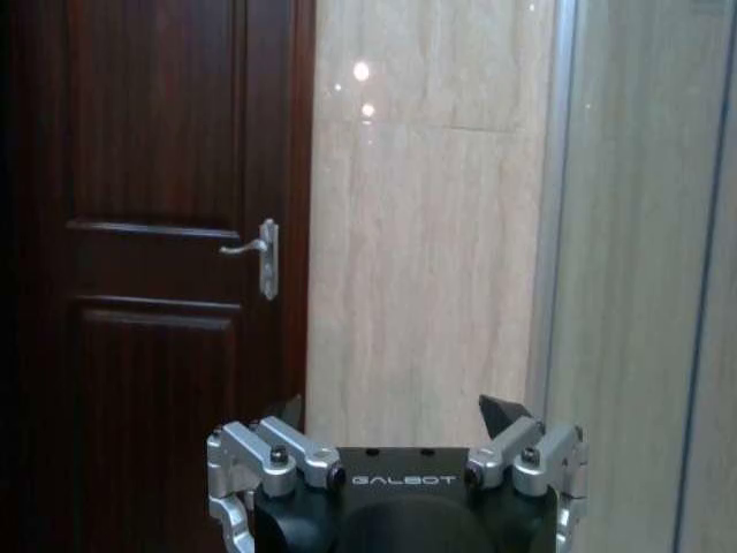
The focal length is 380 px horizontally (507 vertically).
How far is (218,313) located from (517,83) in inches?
31.09

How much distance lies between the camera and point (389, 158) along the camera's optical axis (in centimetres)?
79.0

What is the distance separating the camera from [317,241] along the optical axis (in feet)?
2.642

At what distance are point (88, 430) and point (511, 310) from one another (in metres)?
1.074

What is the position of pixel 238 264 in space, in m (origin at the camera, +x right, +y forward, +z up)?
(-0.324, 0.902, 0.037)

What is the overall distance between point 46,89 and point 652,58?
1235mm

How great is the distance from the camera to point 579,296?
2.317ft

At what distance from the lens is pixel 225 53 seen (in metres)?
0.864

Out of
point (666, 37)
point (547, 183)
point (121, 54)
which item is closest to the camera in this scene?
point (666, 37)

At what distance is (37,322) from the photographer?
0.925m

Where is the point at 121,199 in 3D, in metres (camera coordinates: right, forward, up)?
(-0.611, 0.897, 0.155)

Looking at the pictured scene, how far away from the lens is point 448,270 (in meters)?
0.810

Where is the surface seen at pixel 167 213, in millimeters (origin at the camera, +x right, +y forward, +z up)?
(-497, 897, 129)

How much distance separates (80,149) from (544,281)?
1103 mm

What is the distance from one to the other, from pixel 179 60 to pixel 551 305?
0.942 metres

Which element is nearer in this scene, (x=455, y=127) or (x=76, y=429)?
(x=455, y=127)

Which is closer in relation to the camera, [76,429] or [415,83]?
[415,83]

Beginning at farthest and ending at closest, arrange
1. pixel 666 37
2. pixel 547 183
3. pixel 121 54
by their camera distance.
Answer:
pixel 121 54 → pixel 547 183 → pixel 666 37

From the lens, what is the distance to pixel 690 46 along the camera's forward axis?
1.516 feet

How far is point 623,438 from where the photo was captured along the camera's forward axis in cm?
54.9

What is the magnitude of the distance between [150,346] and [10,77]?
56.5 cm

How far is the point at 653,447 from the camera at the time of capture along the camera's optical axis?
488 millimetres
